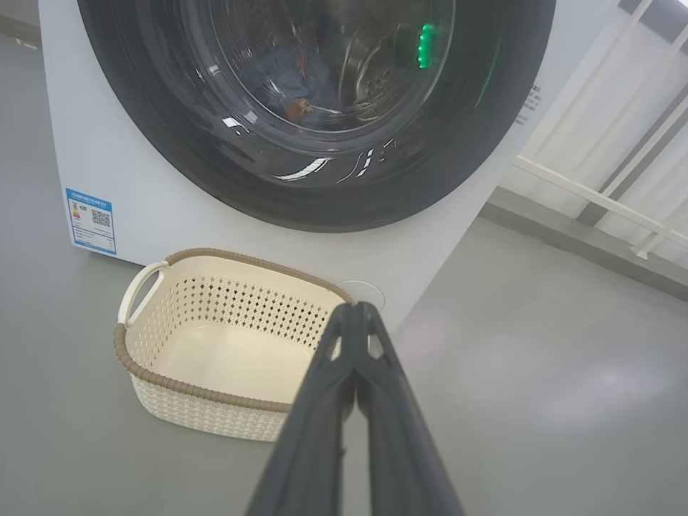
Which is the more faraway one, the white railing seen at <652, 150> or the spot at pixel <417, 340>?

The white railing seen at <652, 150>.

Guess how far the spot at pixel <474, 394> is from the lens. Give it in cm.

Approx. 66.1 cm.

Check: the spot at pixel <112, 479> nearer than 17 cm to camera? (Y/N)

N.

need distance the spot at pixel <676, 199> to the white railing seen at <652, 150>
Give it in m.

Approx. 0.248 m.

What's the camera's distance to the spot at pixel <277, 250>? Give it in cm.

Approx. 56.9 cm.

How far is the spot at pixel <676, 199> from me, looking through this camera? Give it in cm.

Approx. 128.9 cm.

